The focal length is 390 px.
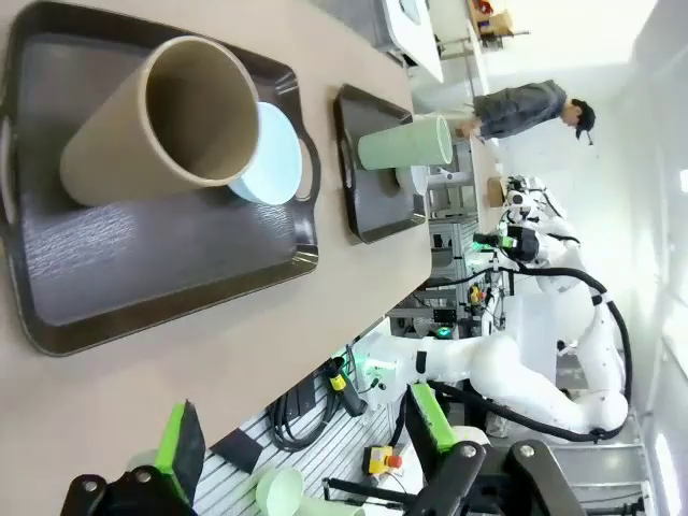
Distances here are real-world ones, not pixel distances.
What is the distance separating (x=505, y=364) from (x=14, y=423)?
0.887m

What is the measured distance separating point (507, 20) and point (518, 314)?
2989 millimetres

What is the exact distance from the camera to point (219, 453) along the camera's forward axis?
1.827 feet

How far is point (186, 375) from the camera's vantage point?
368 millimetres

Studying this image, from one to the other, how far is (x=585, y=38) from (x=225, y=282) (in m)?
4.157

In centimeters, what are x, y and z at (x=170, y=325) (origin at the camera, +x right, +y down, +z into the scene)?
(-16.1, 5.7, 35.5)

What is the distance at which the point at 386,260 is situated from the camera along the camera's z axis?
80.8 cm

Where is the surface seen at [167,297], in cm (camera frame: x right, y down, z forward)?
(-15.9, 2.8, 34.6)

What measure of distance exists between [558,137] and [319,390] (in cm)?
466.4

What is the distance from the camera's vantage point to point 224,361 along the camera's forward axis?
41.4 cm

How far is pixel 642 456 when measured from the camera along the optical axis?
2.638 meters

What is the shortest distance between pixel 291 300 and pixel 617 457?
404.5 cm

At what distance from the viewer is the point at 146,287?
1.079ft

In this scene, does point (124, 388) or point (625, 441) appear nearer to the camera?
point (124, 388)

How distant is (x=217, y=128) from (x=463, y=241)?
2337 mm

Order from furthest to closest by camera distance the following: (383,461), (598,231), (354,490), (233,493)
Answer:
(598,231), (383,461), (354,490), (233,493)

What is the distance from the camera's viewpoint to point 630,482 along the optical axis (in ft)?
7.871

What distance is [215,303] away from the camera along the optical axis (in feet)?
1.215

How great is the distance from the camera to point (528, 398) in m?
0.801

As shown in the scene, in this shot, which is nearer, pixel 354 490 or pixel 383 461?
pixel 354 490

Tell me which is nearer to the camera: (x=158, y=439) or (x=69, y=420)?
(x=69, y=420)

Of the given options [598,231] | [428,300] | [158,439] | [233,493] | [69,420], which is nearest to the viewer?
[69,420]

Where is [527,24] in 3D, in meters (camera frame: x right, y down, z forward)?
(1.957, -2.479, 3.102)
